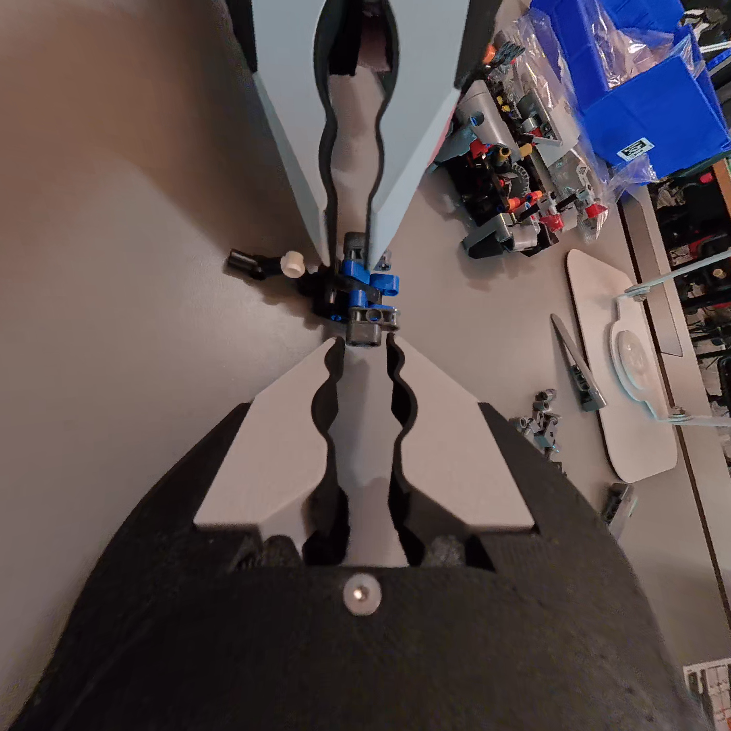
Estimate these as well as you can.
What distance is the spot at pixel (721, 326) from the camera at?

2.917 metres

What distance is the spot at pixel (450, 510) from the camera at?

0.065 metres

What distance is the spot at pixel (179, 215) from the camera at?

0.131 metres

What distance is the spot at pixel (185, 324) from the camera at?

0.123 metres

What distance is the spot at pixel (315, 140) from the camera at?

0.112 metres

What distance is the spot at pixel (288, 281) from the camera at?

0.150 metres

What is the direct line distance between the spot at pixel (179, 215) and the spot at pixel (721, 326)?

4.316 metres

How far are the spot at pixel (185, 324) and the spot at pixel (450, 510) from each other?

0.112 metres

